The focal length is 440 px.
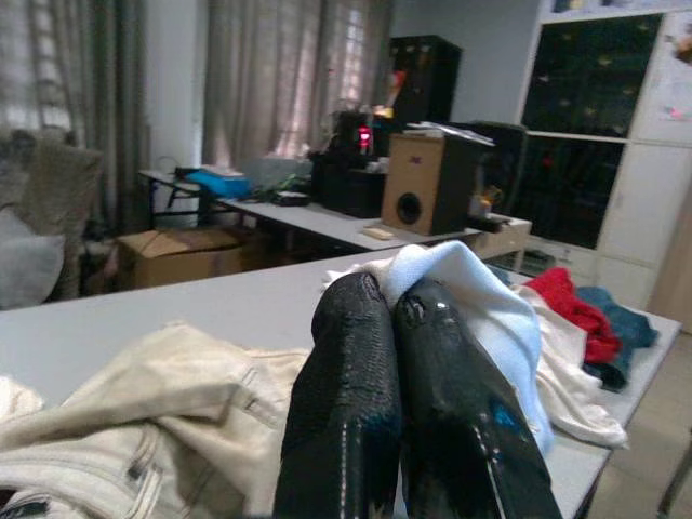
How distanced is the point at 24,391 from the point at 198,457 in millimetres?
247

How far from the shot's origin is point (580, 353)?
57.9 centimetres

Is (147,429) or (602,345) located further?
(602,345)

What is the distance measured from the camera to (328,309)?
81 millimetres

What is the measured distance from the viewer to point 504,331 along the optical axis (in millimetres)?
111

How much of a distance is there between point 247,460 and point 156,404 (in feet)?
0.262

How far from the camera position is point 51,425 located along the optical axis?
1.022 feet

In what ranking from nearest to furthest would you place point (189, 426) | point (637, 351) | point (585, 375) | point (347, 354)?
point (347, 354) < point (189, 426) < point (585, 375) < point (637, 351)

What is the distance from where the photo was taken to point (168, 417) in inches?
12.02

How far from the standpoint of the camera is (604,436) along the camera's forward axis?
18.90 inches

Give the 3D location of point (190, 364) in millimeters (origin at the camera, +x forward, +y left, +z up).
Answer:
(355, 130, -85)

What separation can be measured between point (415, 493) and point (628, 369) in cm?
69.3

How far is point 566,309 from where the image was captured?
0.646 metres

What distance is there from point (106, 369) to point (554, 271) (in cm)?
64.5

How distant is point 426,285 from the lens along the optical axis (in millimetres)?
86

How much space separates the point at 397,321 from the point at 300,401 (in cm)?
2.4

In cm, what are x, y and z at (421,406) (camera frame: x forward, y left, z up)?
(6.2, -1.0, -2.1)

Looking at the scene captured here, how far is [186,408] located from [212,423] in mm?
21

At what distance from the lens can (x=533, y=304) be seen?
592 millimetres

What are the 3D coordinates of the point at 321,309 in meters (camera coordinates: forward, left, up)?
(0.084, 0.005, -0.010)

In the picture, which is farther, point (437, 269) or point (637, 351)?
point (637, 351)

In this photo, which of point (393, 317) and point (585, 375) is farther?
point (585, 375)

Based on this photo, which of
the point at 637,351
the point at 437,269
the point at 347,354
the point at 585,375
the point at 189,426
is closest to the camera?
the point at 347,354
